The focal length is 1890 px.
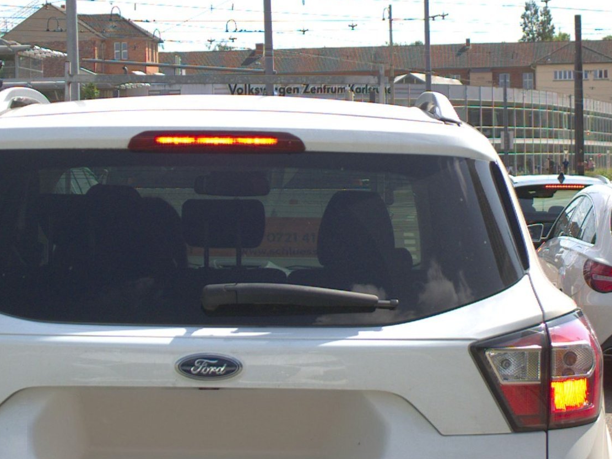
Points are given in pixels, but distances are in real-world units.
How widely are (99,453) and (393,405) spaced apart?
0.59m

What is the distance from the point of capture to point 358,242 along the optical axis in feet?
12.0

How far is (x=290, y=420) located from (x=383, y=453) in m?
0.19

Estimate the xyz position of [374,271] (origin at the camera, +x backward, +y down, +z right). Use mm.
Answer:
(-3672, 81, 133)

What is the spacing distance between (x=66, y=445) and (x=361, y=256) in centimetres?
68

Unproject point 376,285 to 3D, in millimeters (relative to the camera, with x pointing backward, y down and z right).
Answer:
(-3621, 106, 135)

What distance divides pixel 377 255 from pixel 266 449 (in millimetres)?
434

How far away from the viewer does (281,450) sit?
3664 millimetres

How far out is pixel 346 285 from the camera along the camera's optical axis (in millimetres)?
3627

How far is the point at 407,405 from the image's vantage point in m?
3.62

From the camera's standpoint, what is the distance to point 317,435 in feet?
11.8

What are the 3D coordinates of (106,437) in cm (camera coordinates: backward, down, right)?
(-360, 39, -38)

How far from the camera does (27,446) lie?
144 inches

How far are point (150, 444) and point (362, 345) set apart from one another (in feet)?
1.46

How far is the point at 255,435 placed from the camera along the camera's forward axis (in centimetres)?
368

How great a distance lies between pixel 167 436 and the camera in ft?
11.7

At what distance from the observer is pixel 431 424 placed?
3.60 metres

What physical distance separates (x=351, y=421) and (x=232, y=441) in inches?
9.5
